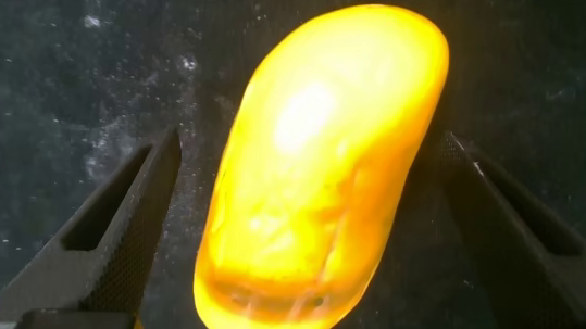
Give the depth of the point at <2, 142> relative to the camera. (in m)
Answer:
0.141 meters
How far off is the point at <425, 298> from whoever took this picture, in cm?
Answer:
15.5 centimeters
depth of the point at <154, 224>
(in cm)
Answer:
10.3 centimeters
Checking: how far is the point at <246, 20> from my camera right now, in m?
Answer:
0.123 meters
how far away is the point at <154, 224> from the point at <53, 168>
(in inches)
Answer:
2.9 inches
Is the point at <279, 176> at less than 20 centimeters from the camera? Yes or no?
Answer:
yes
